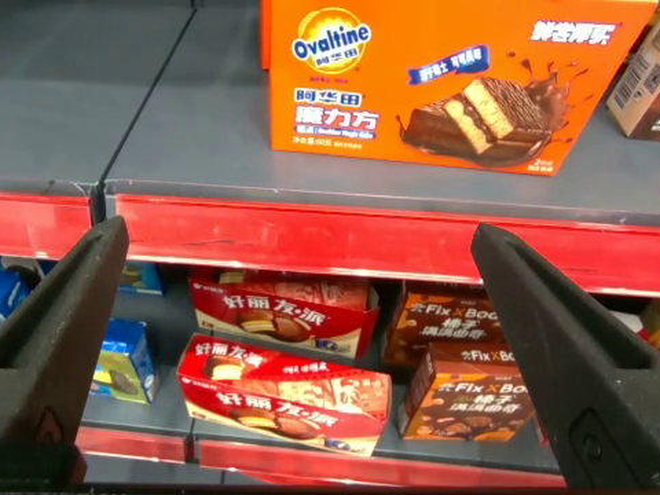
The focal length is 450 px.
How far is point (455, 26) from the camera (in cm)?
21.0
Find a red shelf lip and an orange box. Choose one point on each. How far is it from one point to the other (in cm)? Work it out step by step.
Red shelf lip: pixel (385, 235), depth ≈ 25.2 cm
Orange box: pixel (454, 76), depth ≈ 22.7 cm
Difference in the image plane ≈ 8.6 cm
Depth difference = 25.2 - 22.7 = 2.5 cm
Straight-line distance = √(difference in the image plane² + depth difference²) = √(8.6² + 2.5²) = 9.0 cm
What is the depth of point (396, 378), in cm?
60.3
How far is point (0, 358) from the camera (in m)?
0.08
